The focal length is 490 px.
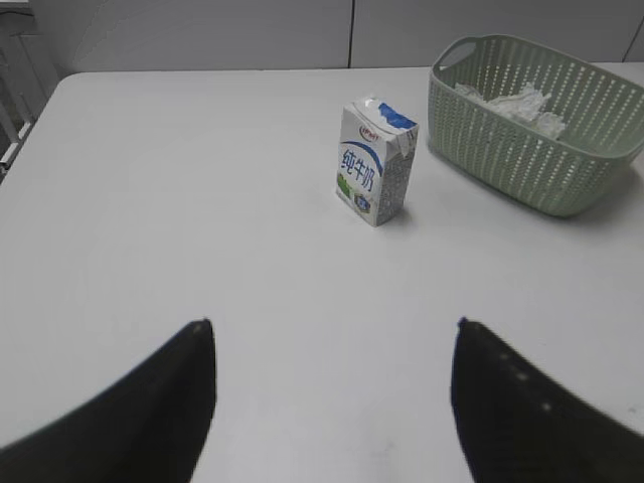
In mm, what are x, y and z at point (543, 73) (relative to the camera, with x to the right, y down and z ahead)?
(247, -174, 563)

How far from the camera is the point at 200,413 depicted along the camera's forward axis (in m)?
0.11

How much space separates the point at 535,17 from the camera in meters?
0.71

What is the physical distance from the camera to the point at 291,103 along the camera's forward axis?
0.65 meters

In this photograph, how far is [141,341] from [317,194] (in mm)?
227

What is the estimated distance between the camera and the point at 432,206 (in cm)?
51.7

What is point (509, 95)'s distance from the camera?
0.60 meters

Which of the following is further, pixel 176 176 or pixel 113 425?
pixel 176 176

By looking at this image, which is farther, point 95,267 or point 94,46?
point 94,46

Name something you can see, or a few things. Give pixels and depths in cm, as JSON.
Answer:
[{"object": "paper", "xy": [517, 100], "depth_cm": 57.1}]

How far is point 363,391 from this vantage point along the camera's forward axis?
37.1 centimetres

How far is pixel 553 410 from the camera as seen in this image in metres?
0.08

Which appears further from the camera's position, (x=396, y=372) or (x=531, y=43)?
(x=531, y=43)

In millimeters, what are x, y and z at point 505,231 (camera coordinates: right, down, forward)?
(180, 4, 494)

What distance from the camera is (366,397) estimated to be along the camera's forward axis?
0.37m

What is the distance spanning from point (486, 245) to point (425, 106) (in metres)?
0.25

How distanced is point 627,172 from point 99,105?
0.64m

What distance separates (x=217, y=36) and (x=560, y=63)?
1.410 feet
